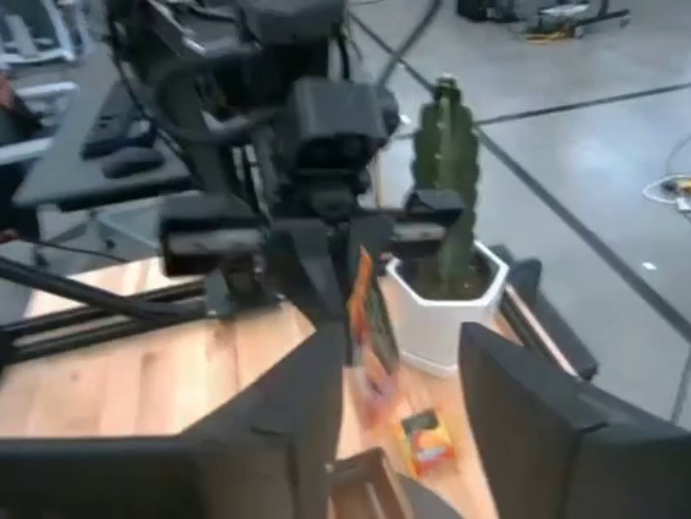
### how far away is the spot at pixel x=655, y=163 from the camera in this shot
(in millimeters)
It's about 2451 millimeters away.

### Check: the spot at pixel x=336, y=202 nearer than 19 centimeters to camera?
no

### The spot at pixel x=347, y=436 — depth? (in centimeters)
Close to 56.1 centimeters.

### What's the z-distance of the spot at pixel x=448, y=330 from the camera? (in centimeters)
Close to 55.1 centimeters.

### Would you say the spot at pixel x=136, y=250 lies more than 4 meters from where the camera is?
no

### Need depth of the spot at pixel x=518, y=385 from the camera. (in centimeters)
Roughly 7.5 centimeters from the viewpoint.

